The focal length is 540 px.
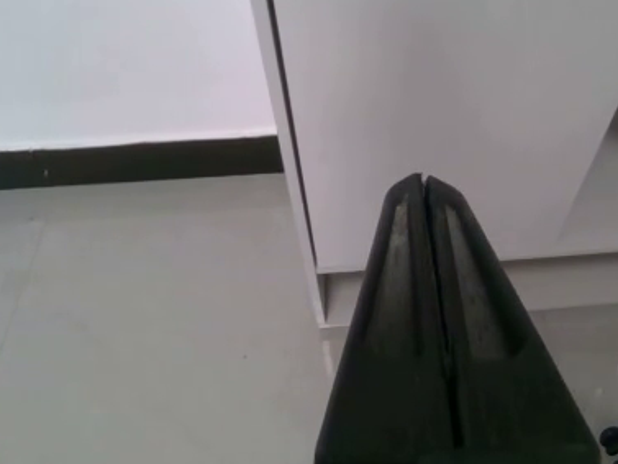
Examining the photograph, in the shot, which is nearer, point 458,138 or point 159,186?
point 458,138

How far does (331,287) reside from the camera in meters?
0.469

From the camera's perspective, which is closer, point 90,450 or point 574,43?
point 574,43

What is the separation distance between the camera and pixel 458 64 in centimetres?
24.5

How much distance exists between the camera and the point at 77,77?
47.9 centimetres

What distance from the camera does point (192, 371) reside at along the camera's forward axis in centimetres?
45.7

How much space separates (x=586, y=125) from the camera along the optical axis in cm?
27.4

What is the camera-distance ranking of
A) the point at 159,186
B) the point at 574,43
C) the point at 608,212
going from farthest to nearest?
the point at 159,186 > the point at 608,212 > the point at 574,43

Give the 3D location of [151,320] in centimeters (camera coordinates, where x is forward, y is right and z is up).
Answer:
(48.6, -13.6, -7.6)

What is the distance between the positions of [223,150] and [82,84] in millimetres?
132

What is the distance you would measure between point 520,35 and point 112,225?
0.434 meters

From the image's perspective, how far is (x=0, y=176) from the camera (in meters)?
0.560

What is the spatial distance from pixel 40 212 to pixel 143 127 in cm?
14.2

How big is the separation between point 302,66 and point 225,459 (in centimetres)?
30.6

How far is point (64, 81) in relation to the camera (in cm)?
48.2

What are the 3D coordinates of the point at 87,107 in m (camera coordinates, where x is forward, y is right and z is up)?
(0.503, -0.198, 0.113)

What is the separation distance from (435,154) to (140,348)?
0.312 metres

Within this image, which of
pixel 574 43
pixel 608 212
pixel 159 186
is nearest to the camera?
pixel 574 43

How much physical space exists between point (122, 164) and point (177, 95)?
105 mm

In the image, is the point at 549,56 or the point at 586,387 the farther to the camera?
the point at 586,387

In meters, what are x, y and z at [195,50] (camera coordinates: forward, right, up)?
(0.457, -0.094, 0.153)

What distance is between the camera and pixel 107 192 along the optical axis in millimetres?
570

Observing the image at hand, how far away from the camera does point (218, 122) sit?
515mm
